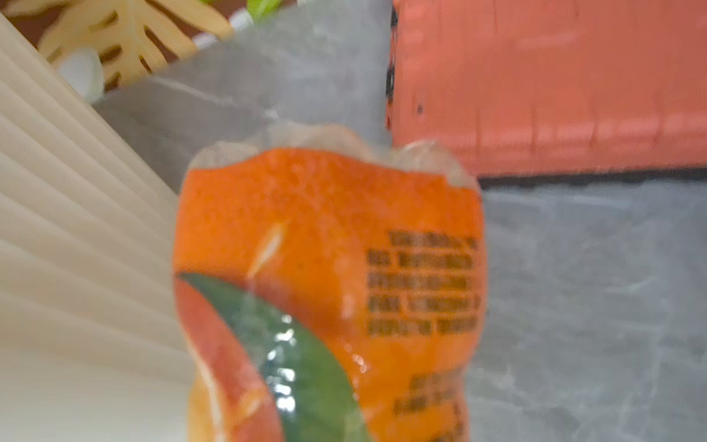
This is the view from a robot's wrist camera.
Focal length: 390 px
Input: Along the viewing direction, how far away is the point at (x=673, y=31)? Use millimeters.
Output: Around 215 mm.
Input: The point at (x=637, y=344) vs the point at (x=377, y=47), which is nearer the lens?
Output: The point at (x=637, y=344).
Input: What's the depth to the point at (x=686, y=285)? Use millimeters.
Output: Around 218 mm.
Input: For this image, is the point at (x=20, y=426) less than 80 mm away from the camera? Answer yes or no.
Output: No.
